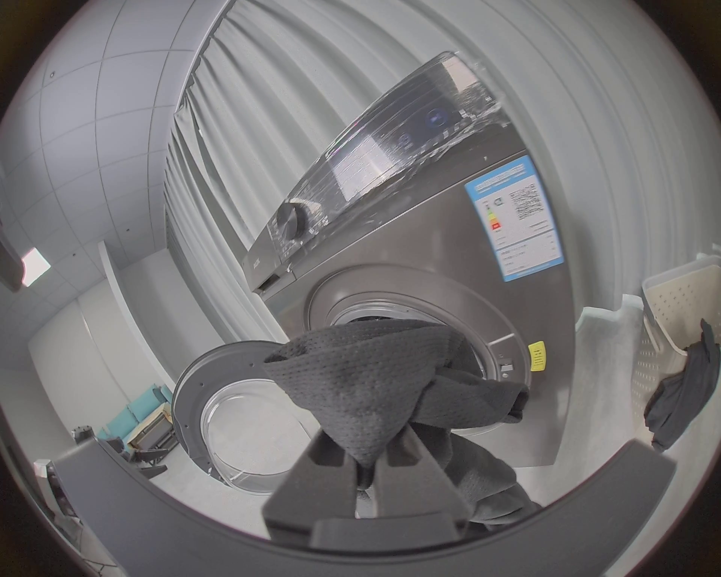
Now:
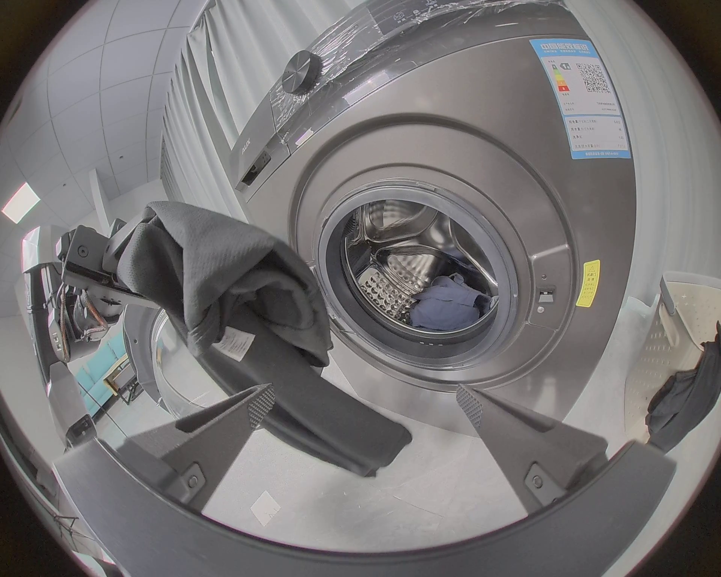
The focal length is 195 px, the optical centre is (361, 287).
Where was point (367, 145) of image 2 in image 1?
[352, 278]
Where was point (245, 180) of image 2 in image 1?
[261, 287]
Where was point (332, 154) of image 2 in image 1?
[327, 282]
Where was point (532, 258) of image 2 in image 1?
[488, 345]
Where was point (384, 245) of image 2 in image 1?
hidden
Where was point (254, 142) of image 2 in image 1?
[263, 263]
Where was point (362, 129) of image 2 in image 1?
[345, 268]
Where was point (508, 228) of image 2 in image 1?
[465, 328]
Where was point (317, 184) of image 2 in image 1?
[321, 299]
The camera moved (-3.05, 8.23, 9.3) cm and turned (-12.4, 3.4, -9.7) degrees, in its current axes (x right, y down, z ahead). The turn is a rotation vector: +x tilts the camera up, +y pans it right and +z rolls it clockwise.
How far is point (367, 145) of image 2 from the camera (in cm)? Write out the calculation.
Match in image 1: (352, 278)
Lens distortion: too large to triangulate
Depth by eye ≈ 19.5 cm
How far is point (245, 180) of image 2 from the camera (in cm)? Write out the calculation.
Match in image 1: (261, 287)
Lens distortion: too large to triangulate
Depth by eye ≈ 33.3 cm
